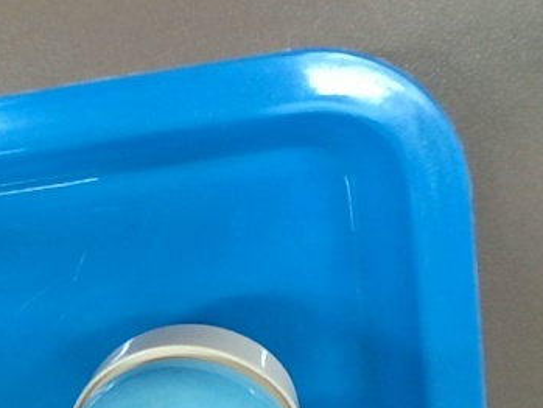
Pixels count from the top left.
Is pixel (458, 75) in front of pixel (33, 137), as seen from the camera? No.
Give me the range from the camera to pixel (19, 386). Approximately 179 millimetres.
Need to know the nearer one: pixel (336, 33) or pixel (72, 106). Pixel (72, 106).
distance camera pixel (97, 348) Approximately 178 millimetres.
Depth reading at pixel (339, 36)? Approximately 171 millimetres.
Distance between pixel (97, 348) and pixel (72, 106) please Approximately 78 millimetres.
